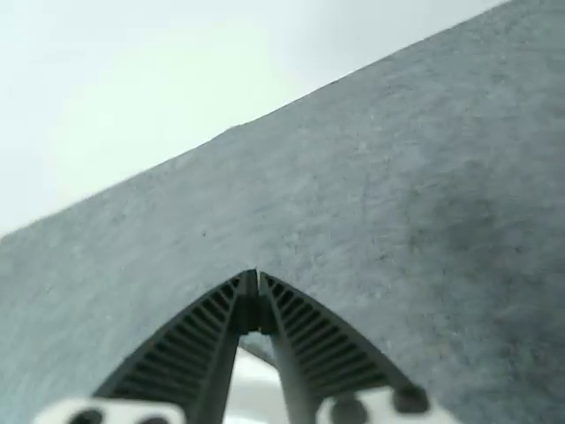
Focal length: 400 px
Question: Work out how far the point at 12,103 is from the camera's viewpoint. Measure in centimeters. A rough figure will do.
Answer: 41

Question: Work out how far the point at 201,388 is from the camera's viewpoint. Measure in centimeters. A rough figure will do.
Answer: 8

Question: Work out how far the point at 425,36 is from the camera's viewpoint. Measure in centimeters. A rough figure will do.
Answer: 44

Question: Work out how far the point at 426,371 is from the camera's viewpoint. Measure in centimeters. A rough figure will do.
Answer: 31

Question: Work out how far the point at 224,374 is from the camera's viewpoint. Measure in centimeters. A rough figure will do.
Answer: 10

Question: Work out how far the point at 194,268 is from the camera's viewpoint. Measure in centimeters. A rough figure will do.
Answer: 42

